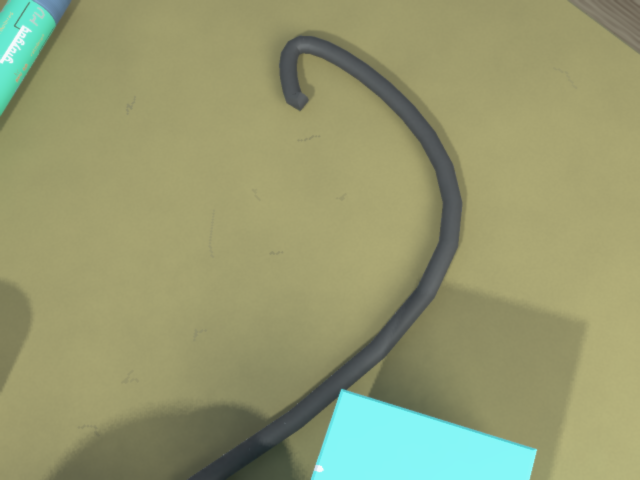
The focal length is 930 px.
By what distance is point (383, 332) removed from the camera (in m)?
0.274

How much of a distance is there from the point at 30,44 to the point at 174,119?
57mm

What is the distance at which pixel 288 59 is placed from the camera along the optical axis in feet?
1.040

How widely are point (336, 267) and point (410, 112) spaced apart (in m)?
0.057

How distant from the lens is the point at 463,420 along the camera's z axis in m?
0.267

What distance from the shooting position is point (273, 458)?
0.267 m

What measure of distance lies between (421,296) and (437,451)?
0.216 ft

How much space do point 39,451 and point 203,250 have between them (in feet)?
0.255

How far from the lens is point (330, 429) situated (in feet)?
0.737

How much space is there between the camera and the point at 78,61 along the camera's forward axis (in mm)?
333

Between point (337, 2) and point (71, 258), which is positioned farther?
point (337, 2)

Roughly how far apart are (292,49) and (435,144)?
2.42 inches

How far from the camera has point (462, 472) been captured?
0.713ft

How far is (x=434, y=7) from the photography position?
0.328 metres

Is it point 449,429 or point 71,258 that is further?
point 71,258

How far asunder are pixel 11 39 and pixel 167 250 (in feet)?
0.307

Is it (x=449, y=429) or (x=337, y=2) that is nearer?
(x=449, y=429)

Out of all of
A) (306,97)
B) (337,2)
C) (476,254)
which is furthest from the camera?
(337,2)

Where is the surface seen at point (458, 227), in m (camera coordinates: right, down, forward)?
(0.043, -0.004, 0.287)

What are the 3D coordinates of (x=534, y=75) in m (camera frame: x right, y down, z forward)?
(0.072, -0.055, 0.312)

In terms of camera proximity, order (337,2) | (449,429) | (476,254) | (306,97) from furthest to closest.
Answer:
(337,2), (306,97), (476,254), (449,429)

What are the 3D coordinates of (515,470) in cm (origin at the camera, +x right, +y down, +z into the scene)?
(4.5, 5.3, 21.6)

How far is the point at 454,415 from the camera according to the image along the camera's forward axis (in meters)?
0.267
